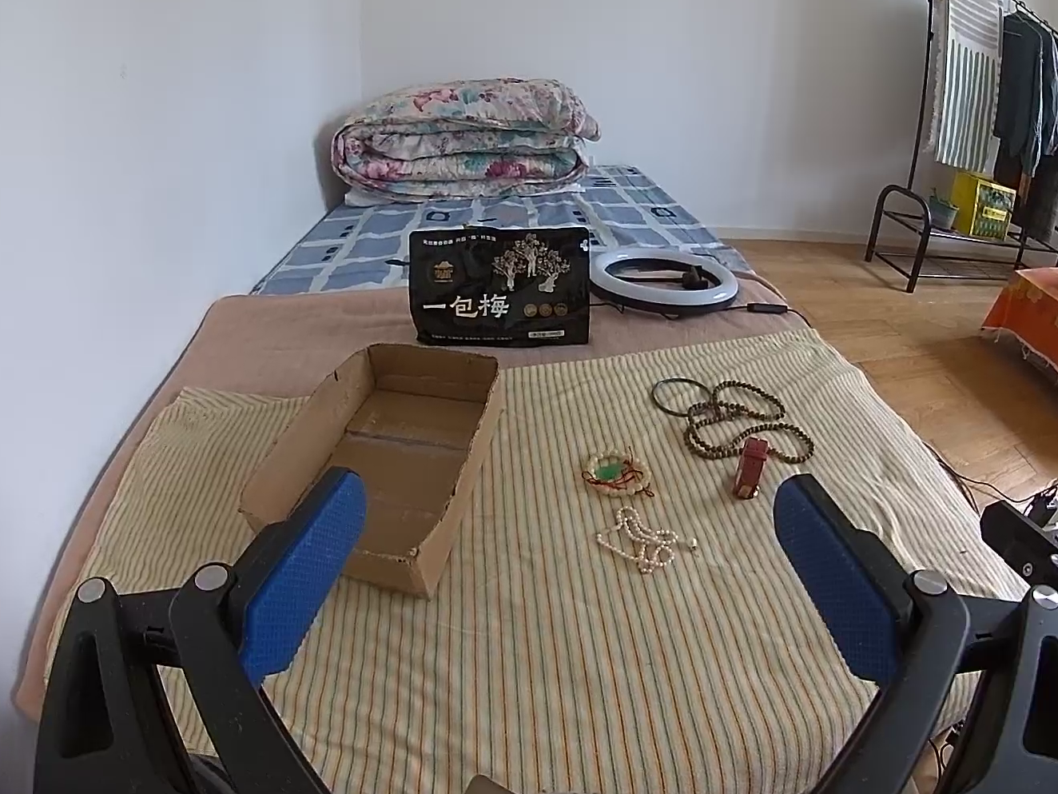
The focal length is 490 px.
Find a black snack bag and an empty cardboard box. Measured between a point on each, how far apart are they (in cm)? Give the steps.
Black snack bag: pixel (502, 286), depth ≈ 63.1 cm
Empty cardboard box: pixel (396, 462), depth ≈ 44.6 cm
Difference in the image plane ≈ 20.2 cm
Depth difference = 63.1 - 44.6 = 18.5 cm
Distance = √(difference in the image plane² + depth difference²) = √(20.2² + 18.5²) = 27.4 cm
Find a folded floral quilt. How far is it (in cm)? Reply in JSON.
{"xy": [460, 138], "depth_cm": 125.6}
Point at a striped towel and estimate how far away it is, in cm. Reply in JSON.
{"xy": [564, 646], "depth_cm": 30.1}
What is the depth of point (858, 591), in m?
0.065
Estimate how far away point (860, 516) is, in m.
0.387
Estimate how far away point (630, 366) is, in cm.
60.9
